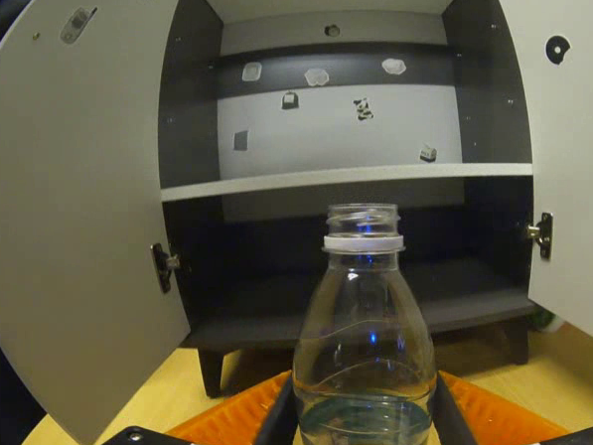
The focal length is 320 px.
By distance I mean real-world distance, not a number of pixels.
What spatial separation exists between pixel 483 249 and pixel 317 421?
47.4cm

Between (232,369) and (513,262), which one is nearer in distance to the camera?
(513,262)

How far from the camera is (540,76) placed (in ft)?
0.809

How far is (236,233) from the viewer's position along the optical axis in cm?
58.3

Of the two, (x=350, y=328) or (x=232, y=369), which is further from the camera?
(x=232, y=369)

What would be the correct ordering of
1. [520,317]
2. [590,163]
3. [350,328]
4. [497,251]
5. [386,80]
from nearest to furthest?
[350,328]
[590,163]
[520,317]
[497,251]
[386,80]

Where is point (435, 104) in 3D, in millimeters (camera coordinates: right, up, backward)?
(266, 276, -555)

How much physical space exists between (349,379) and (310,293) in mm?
375

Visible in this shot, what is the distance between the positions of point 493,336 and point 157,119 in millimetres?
619

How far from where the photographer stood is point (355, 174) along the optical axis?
30.6cm

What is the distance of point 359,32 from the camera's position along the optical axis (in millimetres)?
544

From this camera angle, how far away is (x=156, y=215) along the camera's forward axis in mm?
335

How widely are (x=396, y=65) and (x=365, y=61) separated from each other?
65 millimetres

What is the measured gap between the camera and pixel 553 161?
0.256 metres

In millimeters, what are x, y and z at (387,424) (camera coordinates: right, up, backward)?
(29, -84, -91)

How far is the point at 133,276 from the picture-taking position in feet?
0.907

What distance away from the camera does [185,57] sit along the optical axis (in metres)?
0.418

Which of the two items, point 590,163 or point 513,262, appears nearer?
point 590,163

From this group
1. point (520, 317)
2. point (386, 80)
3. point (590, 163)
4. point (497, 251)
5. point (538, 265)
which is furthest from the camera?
point (386, 80)

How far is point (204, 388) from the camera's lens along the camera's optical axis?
0.420 meters

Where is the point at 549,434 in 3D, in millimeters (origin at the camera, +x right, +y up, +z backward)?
(80, -82, -57)

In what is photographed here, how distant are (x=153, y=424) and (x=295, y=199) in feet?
1.584

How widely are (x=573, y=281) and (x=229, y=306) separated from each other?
44.0cm
